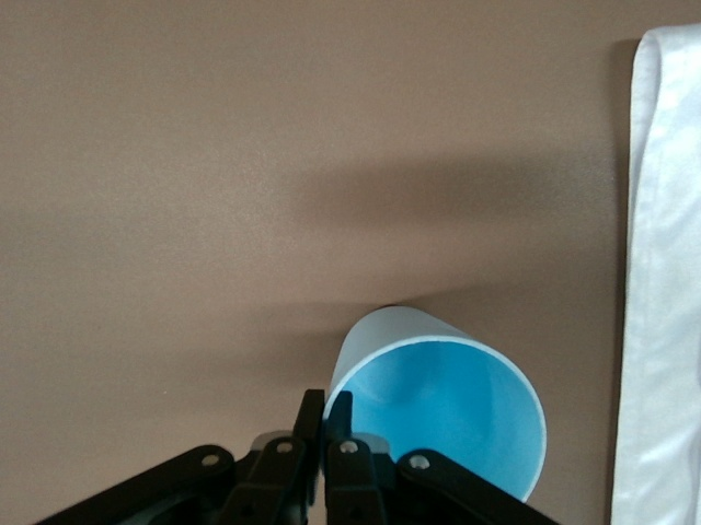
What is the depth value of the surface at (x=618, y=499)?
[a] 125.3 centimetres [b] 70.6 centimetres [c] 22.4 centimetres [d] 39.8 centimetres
c
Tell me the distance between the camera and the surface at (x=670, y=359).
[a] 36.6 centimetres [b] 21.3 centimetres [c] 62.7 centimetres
b
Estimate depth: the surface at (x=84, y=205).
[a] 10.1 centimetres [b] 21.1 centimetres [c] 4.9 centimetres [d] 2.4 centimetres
b
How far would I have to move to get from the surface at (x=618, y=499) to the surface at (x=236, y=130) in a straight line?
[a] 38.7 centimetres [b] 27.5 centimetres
b
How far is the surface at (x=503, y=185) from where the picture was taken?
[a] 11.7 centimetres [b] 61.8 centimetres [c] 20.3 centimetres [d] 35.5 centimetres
c
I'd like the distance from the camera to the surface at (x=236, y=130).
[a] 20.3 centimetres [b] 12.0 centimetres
a
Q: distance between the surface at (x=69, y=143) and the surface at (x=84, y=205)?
3.0 centimetres
